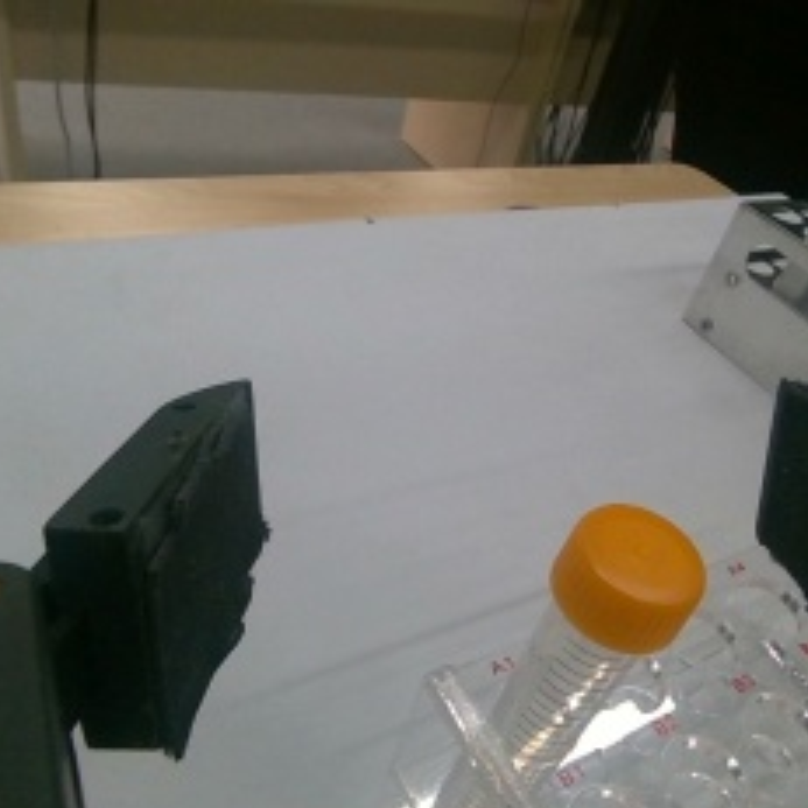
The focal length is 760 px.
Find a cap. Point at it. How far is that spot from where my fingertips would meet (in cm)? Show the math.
Where the fingertips would meet: at (500, 433), depth: about 11.2 cm
Cap: at (627, 568), depth: about 11.0 cm
Forward = object depth - fingertip depth = 11.0 - 11.2 = -0.2 cm
Right of the fingertips: about 1.8 cm
Down from the fingertips: about 2.0 cm
Distance = sqrt(forward^2 + right^2 + down^2) = sqrt((-0.2)^2 + 1.8^2 + 2.0^2) = 2.7 cm
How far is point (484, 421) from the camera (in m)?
0.324
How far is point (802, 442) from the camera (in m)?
0.094
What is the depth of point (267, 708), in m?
0.207
